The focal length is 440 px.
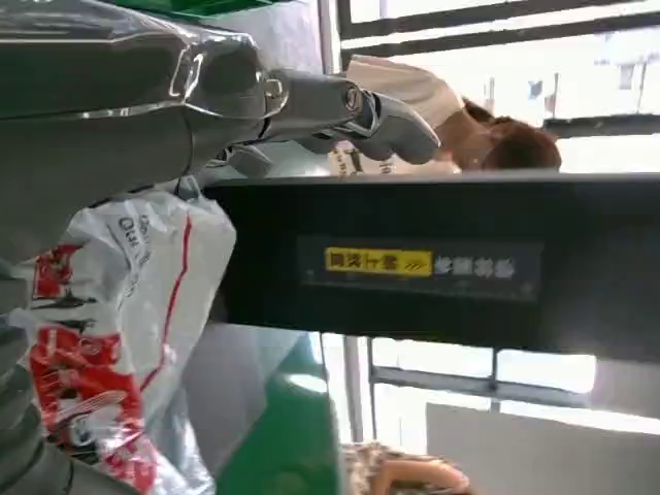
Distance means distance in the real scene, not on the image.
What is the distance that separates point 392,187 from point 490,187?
7.5 centimetres

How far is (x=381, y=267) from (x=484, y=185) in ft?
0.36

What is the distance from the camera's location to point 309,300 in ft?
1.39

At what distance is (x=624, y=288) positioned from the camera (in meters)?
0.30

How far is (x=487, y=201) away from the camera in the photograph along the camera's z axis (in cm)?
32.8

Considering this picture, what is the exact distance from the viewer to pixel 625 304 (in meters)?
0.31

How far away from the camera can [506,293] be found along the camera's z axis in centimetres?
34.0

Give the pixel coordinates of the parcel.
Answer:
(127, 309)

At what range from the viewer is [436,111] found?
1034 millimetres

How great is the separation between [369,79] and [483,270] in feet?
2.60

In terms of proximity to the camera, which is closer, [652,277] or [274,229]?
[652,277]

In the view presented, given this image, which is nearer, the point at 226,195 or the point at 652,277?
the point at 652,277

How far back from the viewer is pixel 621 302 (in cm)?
30.8

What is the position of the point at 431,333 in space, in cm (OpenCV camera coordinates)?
(8.6, 7.3, 37.6)

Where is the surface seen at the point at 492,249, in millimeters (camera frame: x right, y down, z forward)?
(123, 1, 336)

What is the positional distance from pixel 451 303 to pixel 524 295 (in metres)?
0.06

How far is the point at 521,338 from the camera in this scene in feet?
1.13

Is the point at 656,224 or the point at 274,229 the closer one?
the point at 656,224
